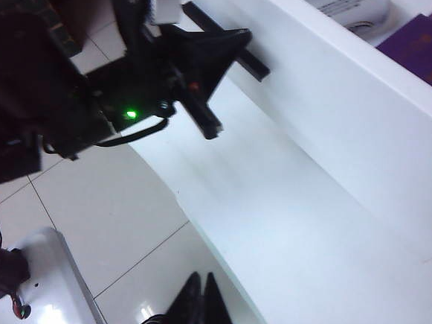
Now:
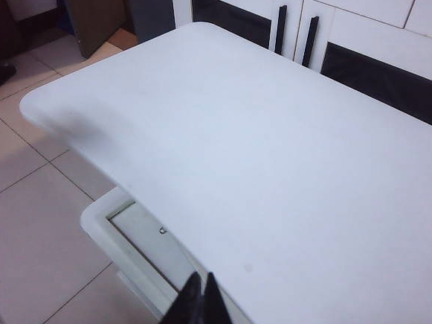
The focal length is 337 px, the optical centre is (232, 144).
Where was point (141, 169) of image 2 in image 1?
[234, 229]
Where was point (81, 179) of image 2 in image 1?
hidden
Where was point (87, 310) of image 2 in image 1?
[180, 250]
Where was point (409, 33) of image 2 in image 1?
out of view
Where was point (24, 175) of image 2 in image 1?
hidden
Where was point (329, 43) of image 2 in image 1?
out of view
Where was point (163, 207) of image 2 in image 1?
[255, 284]
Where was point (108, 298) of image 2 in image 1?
[198, 242]
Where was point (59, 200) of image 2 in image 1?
hidden
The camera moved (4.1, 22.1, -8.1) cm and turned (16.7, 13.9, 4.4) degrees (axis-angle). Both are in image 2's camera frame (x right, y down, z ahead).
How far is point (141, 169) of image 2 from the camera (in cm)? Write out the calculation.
Same point in image 1: (234, 229)
Lens distortion: small
With the camera's turn undone = (234, 229) rotated by (-16.7, -13.9, -4.4) degrees = (157, 353)
Disparity in y = 353 - 169 = 184 px
Pixels from centre = 353 - 144 = 209 px
Depth = (focal length * move down - pixels from centre * move ahead) / disparity = (337 * 22.1 - 209 * (-8.1)) / 184 = (7447.7 - (-1692.9)) / 184 = 9140.6 / 184 = 49.7 cm
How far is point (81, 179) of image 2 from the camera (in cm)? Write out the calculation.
Same point in image 1: hidden, so can't triangulate
Depth ~ 148.0 cm
